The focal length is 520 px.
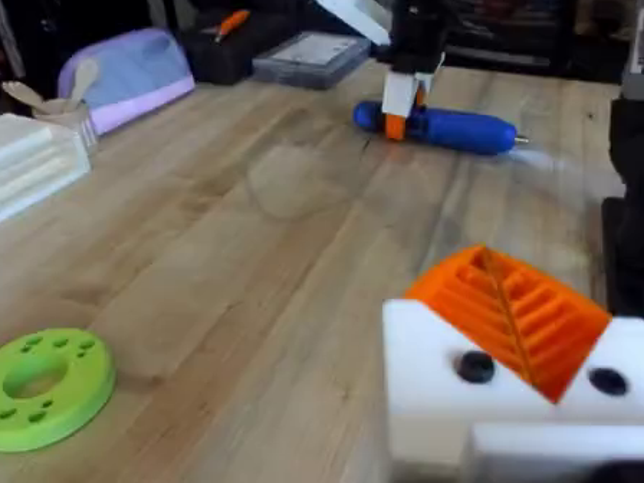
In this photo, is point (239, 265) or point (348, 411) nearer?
point (348, 411)

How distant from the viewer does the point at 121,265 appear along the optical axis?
49.1cm

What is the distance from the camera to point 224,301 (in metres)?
0.445

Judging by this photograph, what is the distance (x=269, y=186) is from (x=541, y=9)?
60.32 inches

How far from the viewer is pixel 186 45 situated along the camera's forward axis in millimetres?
853

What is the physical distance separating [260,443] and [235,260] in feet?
0.640

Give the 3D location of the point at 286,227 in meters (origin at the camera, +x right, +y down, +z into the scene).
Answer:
(-0.035, -0.014, 0.532)

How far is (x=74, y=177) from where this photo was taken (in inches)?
24.60

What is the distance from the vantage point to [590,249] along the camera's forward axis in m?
0.487

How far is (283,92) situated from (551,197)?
458mm

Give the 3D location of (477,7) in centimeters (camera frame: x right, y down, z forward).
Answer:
(54.8, -82.0, 180.6)

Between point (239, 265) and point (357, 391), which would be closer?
point (357, 391)

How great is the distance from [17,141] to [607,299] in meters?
0.609

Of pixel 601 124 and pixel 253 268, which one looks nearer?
pixel 253 268

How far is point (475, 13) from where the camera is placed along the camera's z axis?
1.817 meters

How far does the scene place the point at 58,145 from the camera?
616mm

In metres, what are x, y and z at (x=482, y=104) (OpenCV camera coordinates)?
(0.245, -0.209, 0.785)

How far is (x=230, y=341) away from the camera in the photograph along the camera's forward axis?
0.408 m

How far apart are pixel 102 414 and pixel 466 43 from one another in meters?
1.864

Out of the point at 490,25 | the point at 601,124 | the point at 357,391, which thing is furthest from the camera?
the point at 490,25

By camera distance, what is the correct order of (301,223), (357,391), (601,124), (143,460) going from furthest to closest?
(601,124)
(301,223)
(357,391)
(143,460)

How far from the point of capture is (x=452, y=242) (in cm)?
50.1

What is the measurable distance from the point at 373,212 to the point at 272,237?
0.111 meters
